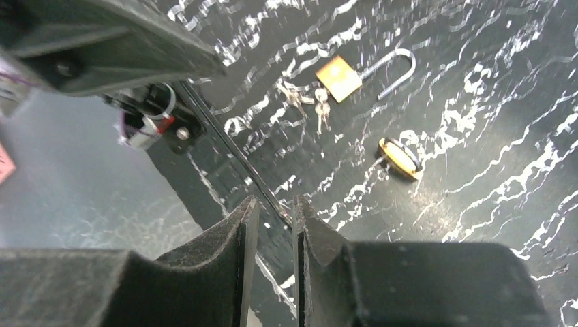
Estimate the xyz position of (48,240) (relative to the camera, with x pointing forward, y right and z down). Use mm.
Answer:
(554, -458, 141)

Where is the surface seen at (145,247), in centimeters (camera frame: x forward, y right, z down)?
(49.7, -24.3, 13.7)

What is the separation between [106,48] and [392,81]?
15.65 inches

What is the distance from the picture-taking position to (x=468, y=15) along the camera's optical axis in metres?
0.424

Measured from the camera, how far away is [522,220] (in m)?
0.370

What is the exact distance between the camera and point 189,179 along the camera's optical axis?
19.50 inches

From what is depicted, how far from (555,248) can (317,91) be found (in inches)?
14.56

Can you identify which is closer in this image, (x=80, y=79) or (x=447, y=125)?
(x=80, y=79)

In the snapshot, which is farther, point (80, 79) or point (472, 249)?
point (80, 79)

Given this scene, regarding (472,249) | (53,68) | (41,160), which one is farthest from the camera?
(41,160)

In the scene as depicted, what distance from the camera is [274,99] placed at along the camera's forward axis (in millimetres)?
479

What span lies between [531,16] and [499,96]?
0.396ft

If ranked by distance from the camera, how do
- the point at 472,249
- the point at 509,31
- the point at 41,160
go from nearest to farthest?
the point at 472,249 < the point at 509,31 < the point at 41,160

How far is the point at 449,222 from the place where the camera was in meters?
0.390

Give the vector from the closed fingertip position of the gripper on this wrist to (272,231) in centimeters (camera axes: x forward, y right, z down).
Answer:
(30.0, -1.8, 8.1)

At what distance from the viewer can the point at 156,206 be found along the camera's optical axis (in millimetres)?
504

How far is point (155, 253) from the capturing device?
19.30 inches

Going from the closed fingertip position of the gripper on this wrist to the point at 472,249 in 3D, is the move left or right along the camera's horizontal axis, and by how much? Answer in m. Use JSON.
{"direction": "right", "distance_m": 0.029}

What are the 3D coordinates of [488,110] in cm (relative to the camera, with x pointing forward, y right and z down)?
(39.9, 27.1, -7.6)

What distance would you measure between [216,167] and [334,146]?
196 millimetres

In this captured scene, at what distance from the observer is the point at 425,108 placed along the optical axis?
1.375 feet

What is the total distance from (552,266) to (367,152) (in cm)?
26.1

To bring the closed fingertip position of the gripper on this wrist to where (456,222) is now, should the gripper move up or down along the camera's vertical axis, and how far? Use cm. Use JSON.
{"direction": "down", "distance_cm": 5.6}

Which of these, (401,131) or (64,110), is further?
(64,110)

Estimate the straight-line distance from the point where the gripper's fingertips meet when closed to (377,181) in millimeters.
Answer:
302

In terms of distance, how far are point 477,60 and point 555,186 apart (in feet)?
0.633

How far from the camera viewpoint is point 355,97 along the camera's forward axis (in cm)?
44.6
